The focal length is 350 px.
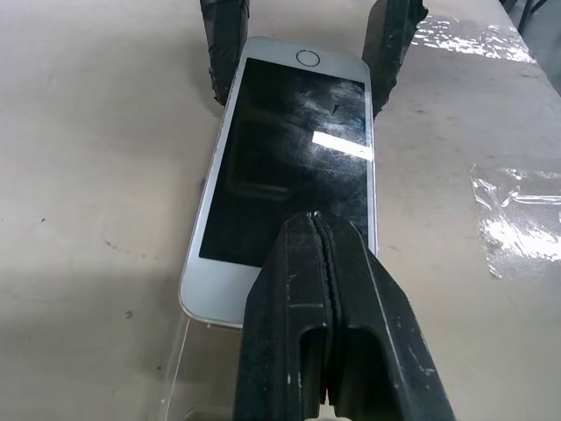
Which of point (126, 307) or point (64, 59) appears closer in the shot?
point (126, 307)

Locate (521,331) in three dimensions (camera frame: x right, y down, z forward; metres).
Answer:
(0.076, 0.038, 0.107)

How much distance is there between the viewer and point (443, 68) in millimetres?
189

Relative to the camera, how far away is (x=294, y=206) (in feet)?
0.344

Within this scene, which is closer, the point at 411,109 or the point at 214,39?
the point at 214,39

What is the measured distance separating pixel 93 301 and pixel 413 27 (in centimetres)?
14.8

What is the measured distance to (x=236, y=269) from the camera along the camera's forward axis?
94 mm

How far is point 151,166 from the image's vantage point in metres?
0.129

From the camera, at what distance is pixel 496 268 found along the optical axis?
120mm

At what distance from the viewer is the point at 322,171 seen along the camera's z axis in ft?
0.372

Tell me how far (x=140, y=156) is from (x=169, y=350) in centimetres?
7.3

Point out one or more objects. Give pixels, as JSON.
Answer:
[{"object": "clear plastic phone case", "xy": [173, 386]}]

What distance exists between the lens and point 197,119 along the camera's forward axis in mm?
145

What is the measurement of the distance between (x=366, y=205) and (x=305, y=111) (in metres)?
0.042

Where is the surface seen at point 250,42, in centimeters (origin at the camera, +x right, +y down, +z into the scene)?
(-1.3, -6.9, 14.0)

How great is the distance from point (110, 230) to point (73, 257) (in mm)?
14

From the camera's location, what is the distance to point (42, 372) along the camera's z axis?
88mm

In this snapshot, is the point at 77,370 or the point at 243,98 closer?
the point at 77,370
